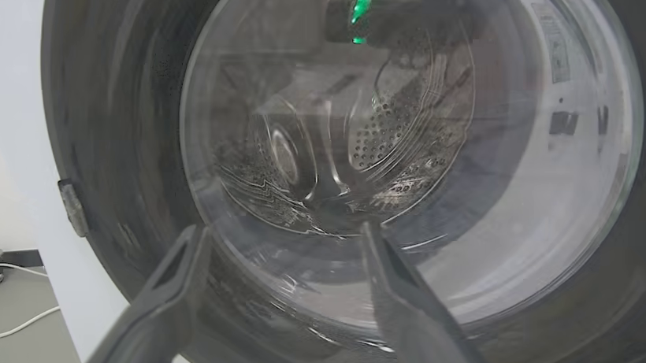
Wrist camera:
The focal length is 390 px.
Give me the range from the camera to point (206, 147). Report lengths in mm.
Approximately 348 millimeters
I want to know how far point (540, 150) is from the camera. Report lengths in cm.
Approximately 39.5 centimeters
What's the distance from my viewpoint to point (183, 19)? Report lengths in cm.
Approximately 28.6 centimeters
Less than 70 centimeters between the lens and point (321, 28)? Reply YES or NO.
YES
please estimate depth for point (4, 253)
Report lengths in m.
Approximately 0.931 meters
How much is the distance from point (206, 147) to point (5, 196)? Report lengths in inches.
Approximately 33.5 inches
